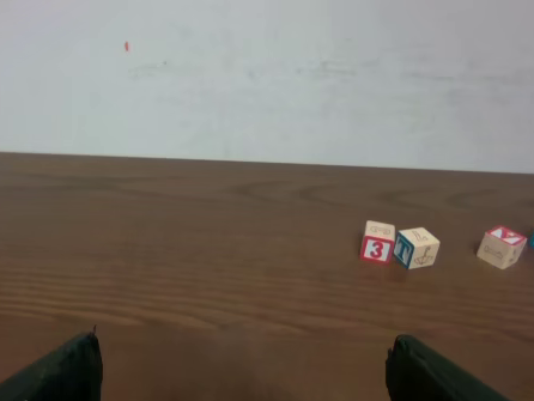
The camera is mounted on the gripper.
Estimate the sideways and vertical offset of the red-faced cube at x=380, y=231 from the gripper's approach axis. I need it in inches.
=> Right 5.4 in, down 4.6 in
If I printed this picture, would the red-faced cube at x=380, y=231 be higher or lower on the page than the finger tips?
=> Higher
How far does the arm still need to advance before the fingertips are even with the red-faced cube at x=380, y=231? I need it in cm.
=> 28.2 cm
